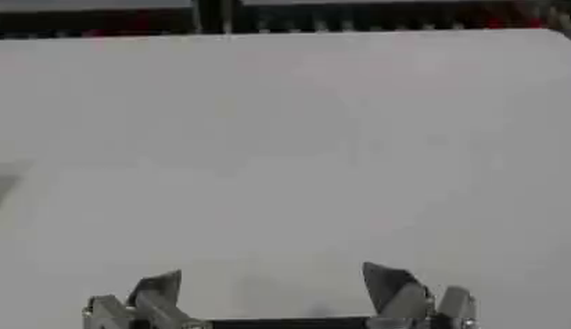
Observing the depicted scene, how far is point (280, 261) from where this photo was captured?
0.278 metres

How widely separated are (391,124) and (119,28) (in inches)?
38.30

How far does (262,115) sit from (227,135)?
45mm

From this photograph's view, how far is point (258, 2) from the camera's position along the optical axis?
1.036 m

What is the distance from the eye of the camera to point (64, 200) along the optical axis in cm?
32.3

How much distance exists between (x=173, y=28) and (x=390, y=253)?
1.107 meters

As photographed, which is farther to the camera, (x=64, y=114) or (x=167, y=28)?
(x=167, y=28)

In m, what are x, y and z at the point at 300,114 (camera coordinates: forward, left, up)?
(0.429, -0.013, 0.046)

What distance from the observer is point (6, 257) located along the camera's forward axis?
27.7 cm

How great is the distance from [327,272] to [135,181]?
0.541 feet

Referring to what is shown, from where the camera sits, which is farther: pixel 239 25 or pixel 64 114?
pixel 239 25

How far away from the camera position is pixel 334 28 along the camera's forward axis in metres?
1.229

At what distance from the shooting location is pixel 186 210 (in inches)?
12.45

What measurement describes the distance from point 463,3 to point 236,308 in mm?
1187

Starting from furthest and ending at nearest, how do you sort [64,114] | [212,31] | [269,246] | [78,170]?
[212,31]
[64,114]
[78,170]
[269,246]

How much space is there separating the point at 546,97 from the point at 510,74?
0.058m

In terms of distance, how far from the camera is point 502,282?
0.267 meters

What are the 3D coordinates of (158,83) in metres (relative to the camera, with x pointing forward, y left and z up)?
(0.483, 0.135, 0.085)

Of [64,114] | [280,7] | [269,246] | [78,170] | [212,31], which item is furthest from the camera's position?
[280,7]

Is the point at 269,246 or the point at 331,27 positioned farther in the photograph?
the point at 331,27

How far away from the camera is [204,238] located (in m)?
0.294

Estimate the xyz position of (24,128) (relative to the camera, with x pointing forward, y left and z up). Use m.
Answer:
(0.408, 0.239, 0.033)

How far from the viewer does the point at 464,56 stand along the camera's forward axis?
0.546 meters
